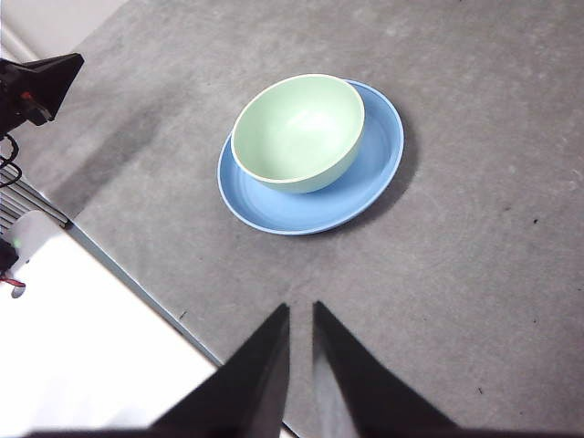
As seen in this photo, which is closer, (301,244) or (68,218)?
(301,244)

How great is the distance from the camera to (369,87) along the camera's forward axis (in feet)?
1.426

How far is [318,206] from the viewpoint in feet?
1.335

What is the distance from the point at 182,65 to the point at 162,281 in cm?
33.5

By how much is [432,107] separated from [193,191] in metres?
0.277

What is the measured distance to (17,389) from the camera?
0.405 m

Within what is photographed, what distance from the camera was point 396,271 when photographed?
35.7cm

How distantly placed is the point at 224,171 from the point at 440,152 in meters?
0.223

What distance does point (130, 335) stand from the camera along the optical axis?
400 mm

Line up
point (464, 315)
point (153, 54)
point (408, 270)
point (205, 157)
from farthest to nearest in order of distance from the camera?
point (153, 54), point (205, 157), point (408, 270), point (464, 315)

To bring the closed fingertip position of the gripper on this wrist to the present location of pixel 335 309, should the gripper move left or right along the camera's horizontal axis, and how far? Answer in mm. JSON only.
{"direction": "right", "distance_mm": 30}

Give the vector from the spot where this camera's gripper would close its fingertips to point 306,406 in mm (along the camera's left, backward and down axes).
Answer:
(-4, -203, 120)

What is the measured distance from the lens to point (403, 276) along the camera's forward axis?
35.4cm

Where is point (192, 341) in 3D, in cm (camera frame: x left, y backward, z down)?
(10.0, -38.7, 11.6)

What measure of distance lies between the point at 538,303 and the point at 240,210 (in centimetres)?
27.2

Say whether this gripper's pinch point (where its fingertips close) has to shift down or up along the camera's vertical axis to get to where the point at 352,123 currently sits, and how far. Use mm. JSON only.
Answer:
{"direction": "up", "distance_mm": 122}

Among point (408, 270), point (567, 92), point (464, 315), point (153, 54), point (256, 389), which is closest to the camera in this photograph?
point (256, 389)

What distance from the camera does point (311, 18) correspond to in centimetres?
56.6

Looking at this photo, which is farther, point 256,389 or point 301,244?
point 301,244

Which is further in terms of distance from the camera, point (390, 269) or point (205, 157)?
point (205, 157)

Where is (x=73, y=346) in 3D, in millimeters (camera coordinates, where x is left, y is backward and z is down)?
(225, -411, 128)

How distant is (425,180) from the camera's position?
0.392 metres

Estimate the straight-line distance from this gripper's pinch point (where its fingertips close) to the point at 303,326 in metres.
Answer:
0.244

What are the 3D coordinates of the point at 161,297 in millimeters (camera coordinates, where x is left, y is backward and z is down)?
(137, -413, 80)

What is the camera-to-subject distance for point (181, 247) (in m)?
0.437

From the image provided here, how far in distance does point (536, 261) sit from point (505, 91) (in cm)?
18.5

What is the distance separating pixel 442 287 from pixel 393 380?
28.0 centimetres
